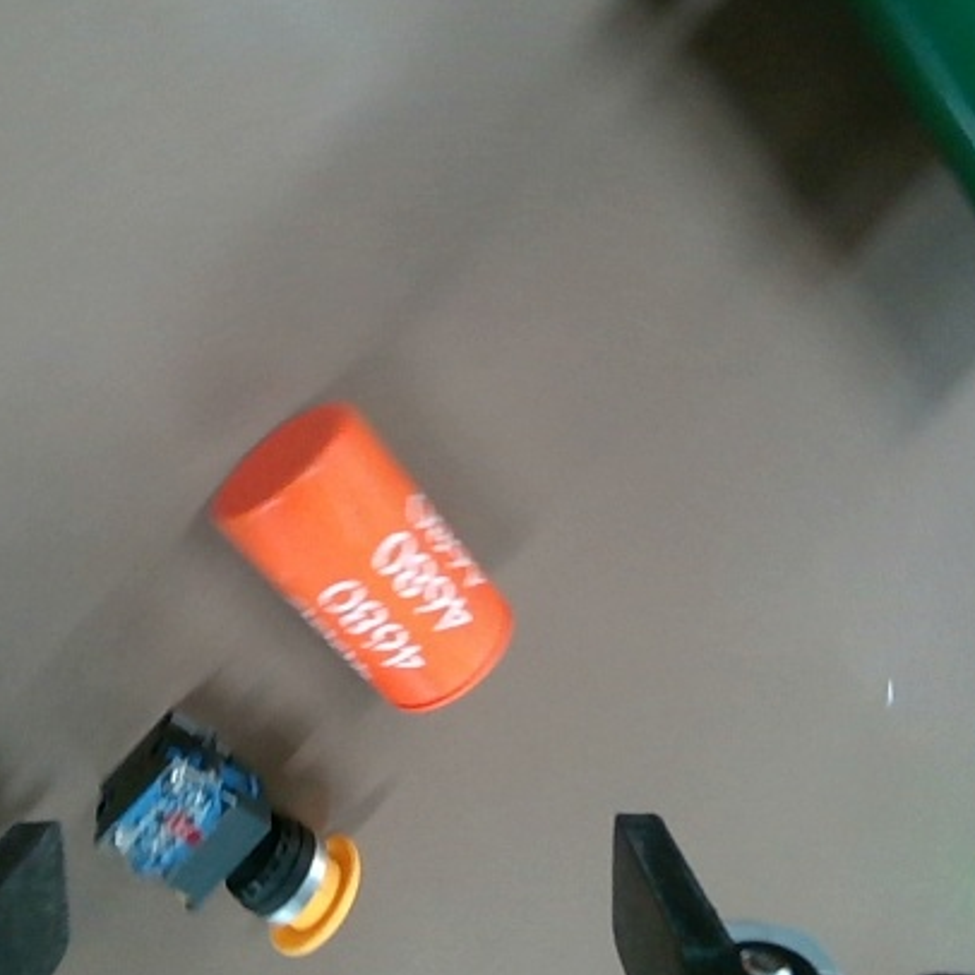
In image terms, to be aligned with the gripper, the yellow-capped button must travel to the right.
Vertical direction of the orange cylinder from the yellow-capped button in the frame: up
